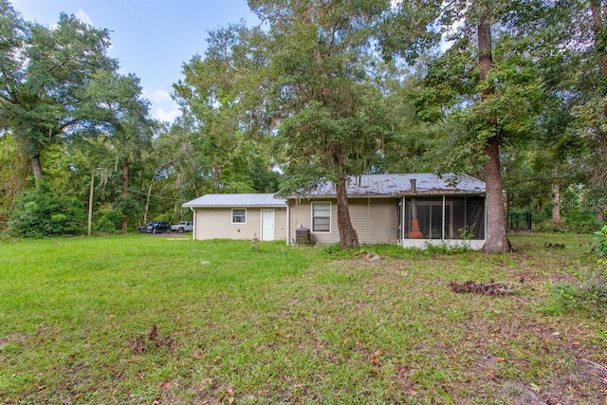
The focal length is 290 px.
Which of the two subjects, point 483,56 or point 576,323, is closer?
point 576,323

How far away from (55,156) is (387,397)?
27.1 metres

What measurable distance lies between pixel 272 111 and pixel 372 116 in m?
3.06

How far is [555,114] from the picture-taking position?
820 centimetres

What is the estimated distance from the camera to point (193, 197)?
2427cm

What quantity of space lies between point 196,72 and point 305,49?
10.5 m

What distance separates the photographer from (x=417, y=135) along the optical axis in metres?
15.8

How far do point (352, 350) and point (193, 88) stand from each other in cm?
2447

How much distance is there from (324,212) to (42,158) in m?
22.5

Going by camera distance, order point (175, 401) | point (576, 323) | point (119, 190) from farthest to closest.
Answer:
point (119, 190)
point (576, 323)
point (175, 401)

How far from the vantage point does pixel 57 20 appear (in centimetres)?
1658

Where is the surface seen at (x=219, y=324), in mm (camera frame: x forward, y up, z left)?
(3502, -1495, 1026)

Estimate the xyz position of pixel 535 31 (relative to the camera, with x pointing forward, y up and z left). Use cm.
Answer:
(757, 451, -612)

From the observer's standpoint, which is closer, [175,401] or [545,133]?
[175,401]

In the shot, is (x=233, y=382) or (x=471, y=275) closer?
(x=233, y=382)

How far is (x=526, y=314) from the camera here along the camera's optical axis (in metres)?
3.61

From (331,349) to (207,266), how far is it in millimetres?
4849

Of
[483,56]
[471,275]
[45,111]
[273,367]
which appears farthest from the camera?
[45,111]

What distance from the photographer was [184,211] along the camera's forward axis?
25328mm

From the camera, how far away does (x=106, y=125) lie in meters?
18.7

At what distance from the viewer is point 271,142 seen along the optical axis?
376 inches

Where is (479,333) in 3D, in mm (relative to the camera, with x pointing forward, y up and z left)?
(3135, -1431, -1924)

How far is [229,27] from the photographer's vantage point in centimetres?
967
